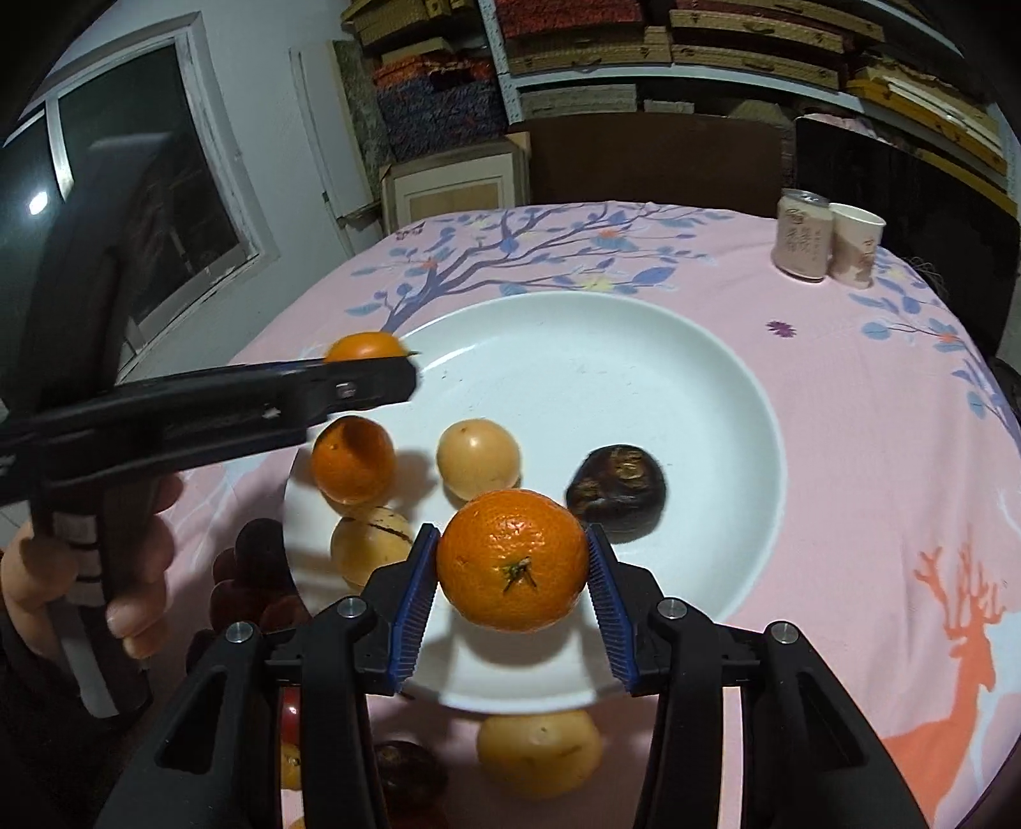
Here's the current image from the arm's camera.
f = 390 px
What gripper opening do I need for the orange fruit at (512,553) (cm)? 4.2 cm
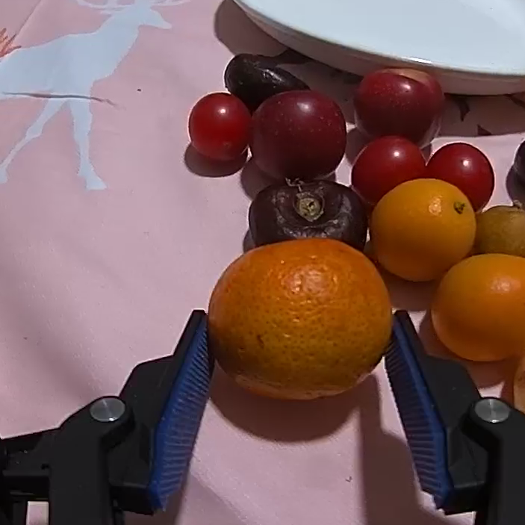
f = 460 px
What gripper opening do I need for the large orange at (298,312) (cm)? 4.3 cm
